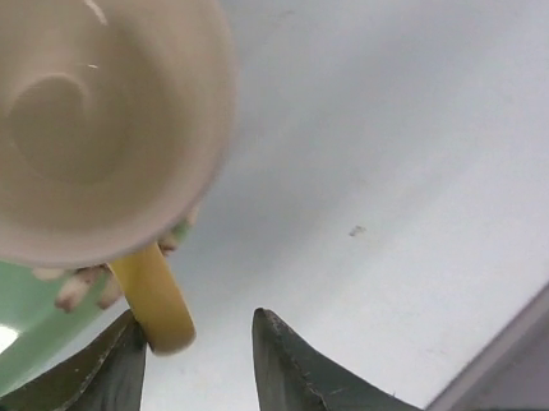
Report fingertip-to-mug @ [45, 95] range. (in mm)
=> approx. 111 millimeters
